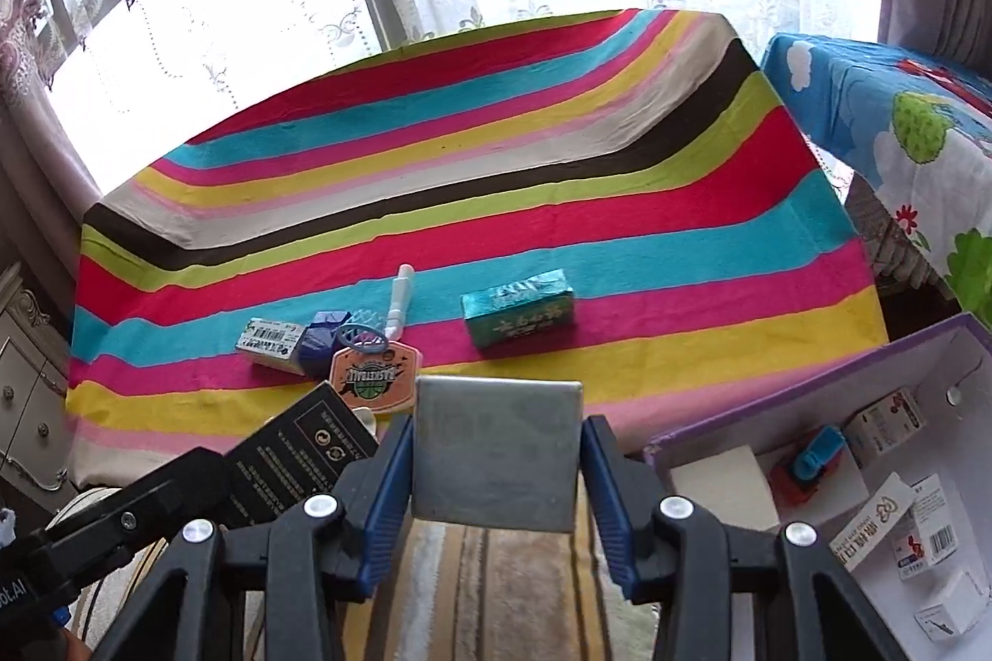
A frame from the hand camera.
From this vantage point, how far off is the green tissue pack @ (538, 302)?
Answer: It's 26.6 cm away.
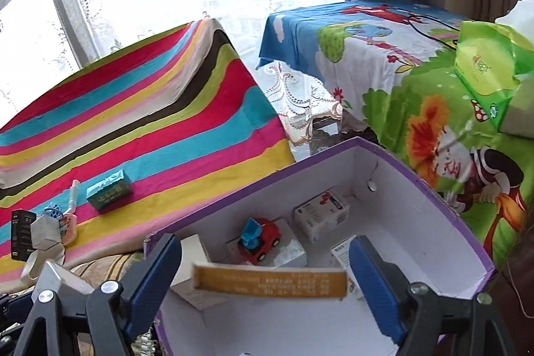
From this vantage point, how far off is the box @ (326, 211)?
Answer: It's 32.8 cm away.
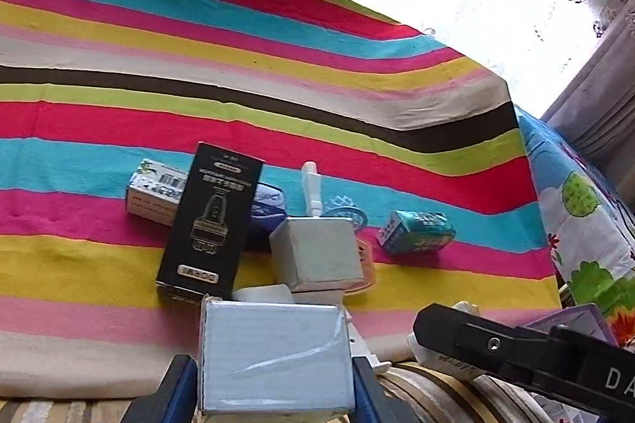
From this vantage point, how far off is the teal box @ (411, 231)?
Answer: It's 29.1 cm away.
